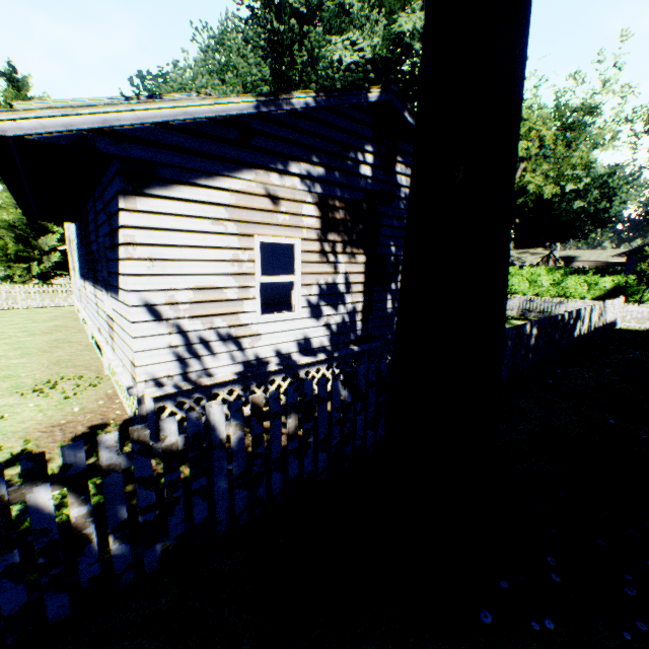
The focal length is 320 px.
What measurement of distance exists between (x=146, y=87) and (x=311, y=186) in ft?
100

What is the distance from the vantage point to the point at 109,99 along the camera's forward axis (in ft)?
38.4

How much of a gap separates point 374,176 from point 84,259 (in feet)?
32.1

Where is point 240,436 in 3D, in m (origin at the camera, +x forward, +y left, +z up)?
(3.64, 0.94, -1.26)

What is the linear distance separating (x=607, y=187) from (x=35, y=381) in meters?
64.2

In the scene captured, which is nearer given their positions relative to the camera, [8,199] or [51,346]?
[51,346]

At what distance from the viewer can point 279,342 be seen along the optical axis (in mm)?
6613

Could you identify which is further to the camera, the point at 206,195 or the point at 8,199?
the point at 8,199

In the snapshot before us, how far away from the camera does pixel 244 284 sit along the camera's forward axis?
19.5 feet

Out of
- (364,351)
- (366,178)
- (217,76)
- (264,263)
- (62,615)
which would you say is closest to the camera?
(62,615)

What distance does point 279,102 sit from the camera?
210 inches

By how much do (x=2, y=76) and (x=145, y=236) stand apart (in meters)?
54.5

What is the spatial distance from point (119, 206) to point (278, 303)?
12.9 meters

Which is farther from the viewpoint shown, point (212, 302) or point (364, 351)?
point (364, 351)

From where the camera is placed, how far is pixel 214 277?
558cm

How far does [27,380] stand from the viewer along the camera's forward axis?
8.66 metres

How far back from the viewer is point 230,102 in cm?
477

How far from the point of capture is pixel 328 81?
2134 cm

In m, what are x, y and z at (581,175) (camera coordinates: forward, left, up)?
(43.56, -34.51, 19.94)

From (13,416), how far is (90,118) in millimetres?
6273

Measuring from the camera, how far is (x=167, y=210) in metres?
4.98

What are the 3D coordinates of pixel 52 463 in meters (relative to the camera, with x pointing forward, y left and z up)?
(5.07, 4.25, -2.18)

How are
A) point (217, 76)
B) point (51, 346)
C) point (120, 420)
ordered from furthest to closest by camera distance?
1. point (217, 76)
2. point (51, 346)
3. point (120, 420)
